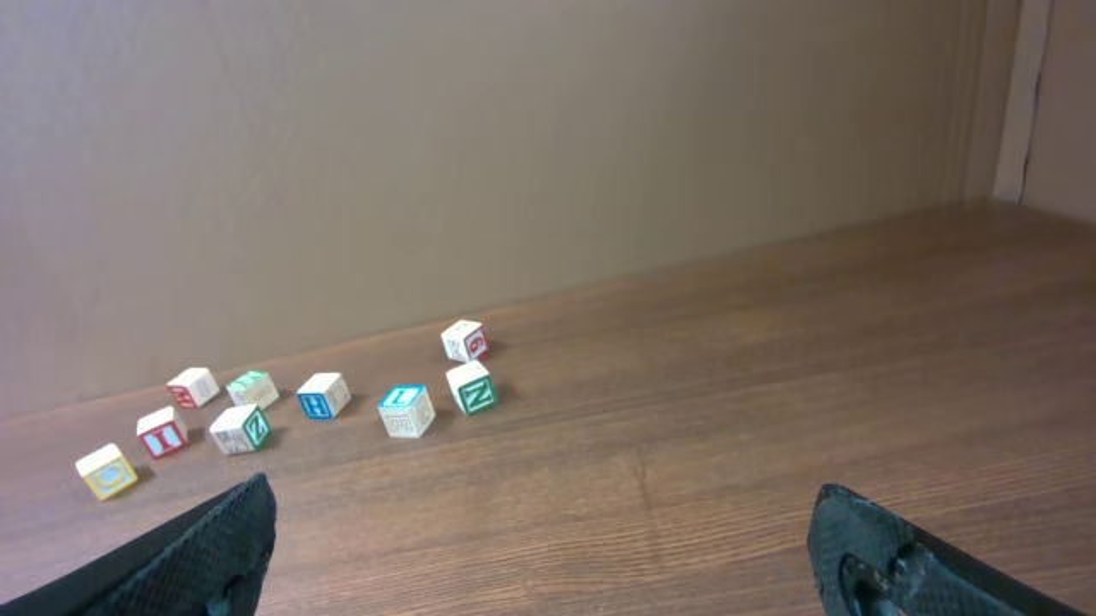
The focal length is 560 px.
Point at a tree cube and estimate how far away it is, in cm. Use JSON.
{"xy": [105, 469], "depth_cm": 45.6}
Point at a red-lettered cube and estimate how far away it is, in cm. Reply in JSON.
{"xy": [463, 339], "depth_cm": 52.2}
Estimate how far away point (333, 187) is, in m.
0.571
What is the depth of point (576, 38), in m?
0.523
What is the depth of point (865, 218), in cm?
62.2
